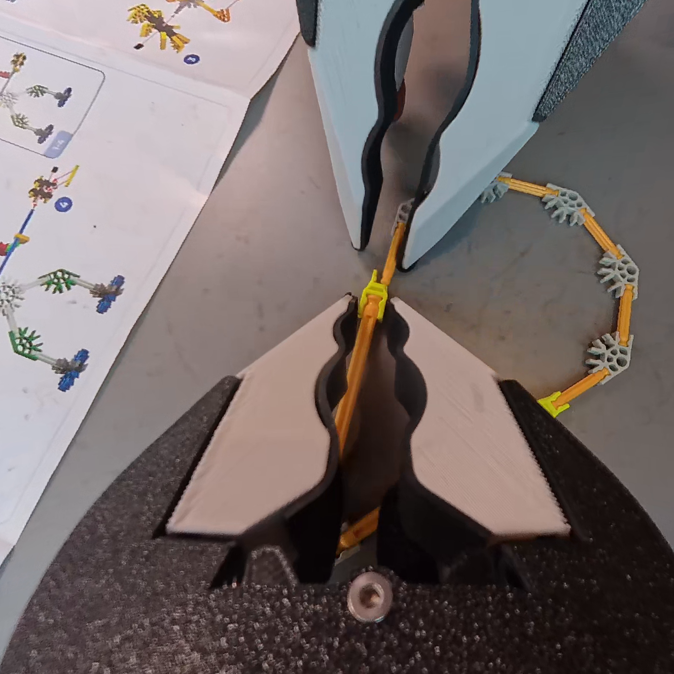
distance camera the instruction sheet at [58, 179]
Roughly 181 millimetres
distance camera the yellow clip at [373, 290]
Roughly 149 millimetres
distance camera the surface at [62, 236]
Roughly 174 millimetres
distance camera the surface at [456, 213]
Roughly 132 millimetres
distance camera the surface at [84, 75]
Roughly 192 millimetres
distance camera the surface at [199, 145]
Roughly 179 millimetres
